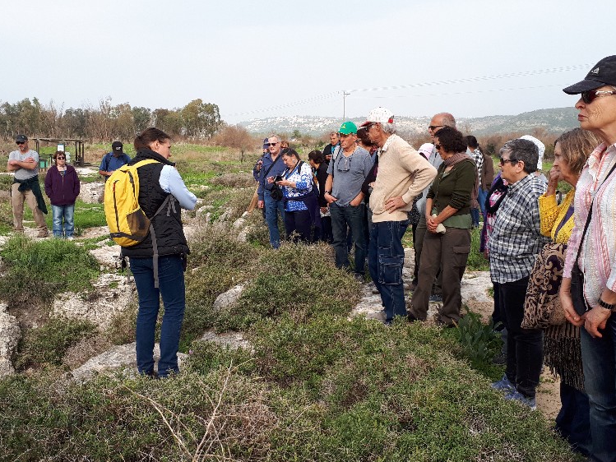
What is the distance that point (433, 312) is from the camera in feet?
16.5

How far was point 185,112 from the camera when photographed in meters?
58.5

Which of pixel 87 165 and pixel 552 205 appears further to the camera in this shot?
pixel 87 165

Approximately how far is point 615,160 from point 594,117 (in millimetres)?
216

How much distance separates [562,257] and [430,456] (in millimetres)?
1368

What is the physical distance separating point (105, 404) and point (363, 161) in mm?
3946

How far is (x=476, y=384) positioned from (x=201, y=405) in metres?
1.81

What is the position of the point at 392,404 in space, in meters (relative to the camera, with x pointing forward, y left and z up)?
(3.02, -0.55, -1.13)

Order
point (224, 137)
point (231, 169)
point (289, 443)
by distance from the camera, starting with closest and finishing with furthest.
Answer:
point (289, 443) → point (231, 169) → point (224, 137)

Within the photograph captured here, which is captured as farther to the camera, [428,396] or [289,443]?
[428,396]

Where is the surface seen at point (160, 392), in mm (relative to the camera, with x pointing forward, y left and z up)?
(2662, 846, -928)

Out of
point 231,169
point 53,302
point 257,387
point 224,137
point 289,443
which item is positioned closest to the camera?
point 289,443

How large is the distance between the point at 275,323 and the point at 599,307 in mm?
3142

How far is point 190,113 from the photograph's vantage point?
58.0 m

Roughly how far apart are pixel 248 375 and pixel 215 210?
8.34 metres

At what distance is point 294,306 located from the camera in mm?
5092

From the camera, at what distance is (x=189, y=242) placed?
7732mm

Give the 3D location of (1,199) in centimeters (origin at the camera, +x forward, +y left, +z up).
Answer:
(1383, 921, 96)

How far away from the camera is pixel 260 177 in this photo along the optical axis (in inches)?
293

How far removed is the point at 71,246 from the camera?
7.77 meters

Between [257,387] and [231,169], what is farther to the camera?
[231,169]

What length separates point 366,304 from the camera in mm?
5426

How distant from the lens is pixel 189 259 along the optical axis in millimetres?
7325
